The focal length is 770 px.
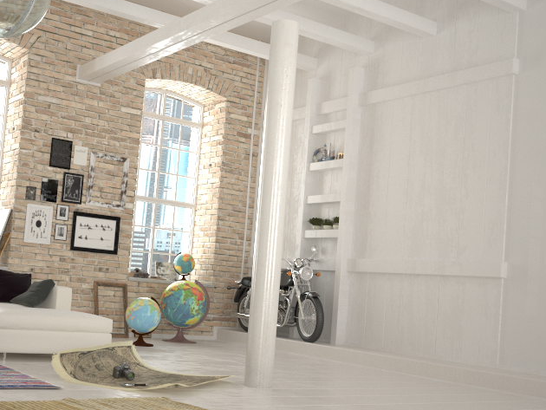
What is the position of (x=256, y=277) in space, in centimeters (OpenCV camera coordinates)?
(-14, 61, 644)

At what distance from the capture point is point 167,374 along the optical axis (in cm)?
663

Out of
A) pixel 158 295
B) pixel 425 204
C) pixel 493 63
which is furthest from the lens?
pixel 158 295

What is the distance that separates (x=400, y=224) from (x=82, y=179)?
14.1 ft

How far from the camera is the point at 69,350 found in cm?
590

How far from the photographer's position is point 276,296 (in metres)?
6.45

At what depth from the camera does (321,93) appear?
11365 mm

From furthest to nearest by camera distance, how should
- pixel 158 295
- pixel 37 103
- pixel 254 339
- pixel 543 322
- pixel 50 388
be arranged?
1. pixel 158 295
2. pixel 37 103
3. pixel 543 322
4. pixel 254 339
5. pixel 50 388

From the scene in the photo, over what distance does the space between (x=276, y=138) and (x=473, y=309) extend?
11.8 feet

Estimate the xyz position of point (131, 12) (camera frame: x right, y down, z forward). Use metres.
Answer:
(-1.78, -2.40, 9.67)

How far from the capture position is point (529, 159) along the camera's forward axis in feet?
27.9

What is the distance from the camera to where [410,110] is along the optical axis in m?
9.95

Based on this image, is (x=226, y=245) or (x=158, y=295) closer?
(x=158, y=295)

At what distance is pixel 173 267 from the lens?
12.1 m

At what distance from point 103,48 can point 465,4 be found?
190 inches

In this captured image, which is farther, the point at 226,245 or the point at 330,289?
the point at 226,245

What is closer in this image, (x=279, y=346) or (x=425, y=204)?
(x=425, y=204)

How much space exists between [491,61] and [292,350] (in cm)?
436

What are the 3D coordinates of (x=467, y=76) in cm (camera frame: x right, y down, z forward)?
(224, -148, 922)

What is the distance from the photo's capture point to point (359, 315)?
33.4 feet

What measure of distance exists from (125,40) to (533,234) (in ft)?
20.1

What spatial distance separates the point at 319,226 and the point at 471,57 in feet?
10.1

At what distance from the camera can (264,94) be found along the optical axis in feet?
40.9
